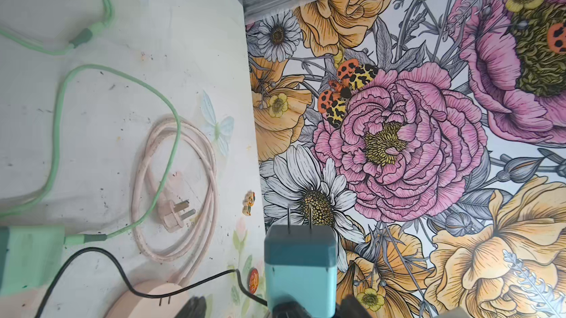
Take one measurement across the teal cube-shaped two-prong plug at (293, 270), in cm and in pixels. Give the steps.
Real size ≈ 3.9 cm
Opposite edges: (265, 270), (336, 272)
Size in pixels = √((336 − 265)² + (272 − 270)²) = 71 px
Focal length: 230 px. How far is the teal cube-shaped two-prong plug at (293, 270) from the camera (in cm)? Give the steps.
Depth = focal length × real size / size in pixels = 230 × 3.9 / 71 = 12.6 cm
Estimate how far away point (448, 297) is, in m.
0.53
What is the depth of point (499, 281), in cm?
49.6
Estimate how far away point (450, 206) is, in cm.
51.2
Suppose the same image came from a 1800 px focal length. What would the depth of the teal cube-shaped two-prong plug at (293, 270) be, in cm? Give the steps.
Depth = focal length × real size / size in pixels = 1800 × 3.9 / 71 = 98.9 cm
